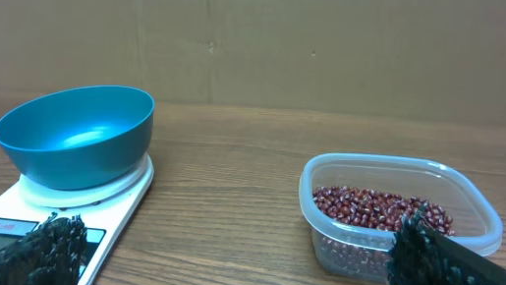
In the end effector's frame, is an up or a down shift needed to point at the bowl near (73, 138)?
It's down.
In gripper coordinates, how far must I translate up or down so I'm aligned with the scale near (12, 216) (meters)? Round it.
Go 0.16 meters down.
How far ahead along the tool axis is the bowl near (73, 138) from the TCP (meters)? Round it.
0.30 meters or so.
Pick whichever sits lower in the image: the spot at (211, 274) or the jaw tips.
The spot at (211, 274) is lower in the image.
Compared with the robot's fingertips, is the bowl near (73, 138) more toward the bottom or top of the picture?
The bowl near (73, 138) is nearer the top of the picture than the robot's fingertips.
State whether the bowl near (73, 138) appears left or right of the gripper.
Looks like left.
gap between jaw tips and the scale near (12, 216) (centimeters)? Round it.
roughly 34 centimeters
